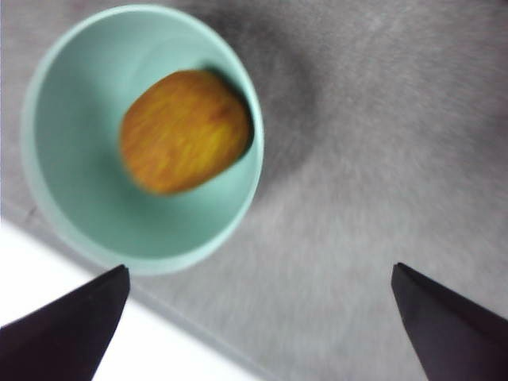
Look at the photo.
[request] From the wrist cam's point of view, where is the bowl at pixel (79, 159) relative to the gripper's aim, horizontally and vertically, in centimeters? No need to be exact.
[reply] 10 centimeters to the left; 2 centimeters up.
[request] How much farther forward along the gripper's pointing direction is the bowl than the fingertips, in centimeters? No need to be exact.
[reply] About 9 centimeters.
